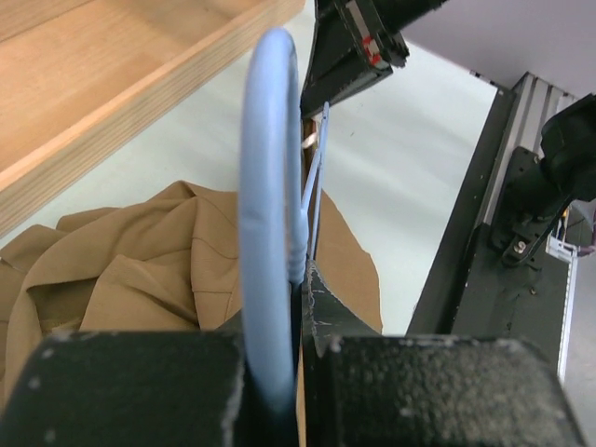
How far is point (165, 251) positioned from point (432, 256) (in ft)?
0.977

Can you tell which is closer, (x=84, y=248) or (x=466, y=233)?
(x=84, y=248)

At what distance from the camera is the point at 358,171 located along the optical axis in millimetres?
471

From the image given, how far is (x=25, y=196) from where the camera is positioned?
341 millimetres

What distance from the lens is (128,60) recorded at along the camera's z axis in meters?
0.483

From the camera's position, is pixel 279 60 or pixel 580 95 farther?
pixel 580 95

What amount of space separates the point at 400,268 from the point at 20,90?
492mm

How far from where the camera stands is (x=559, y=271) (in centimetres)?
44.7

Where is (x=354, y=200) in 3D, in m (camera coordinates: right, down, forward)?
(0.065, -0.031, 0.446)

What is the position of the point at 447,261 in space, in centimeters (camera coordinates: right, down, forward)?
(17.6, 4.2, 43.6)

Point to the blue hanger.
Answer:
(270, 177)

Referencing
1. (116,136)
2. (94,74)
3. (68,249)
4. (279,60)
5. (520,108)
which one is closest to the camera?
(279,60)

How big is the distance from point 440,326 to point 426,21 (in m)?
0.573

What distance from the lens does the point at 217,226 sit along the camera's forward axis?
0.321 m

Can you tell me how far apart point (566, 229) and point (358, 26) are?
0.416 meters

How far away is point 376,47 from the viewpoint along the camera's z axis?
0.265 metres

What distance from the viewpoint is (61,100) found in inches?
16.96

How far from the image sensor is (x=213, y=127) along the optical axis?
1.507 feet
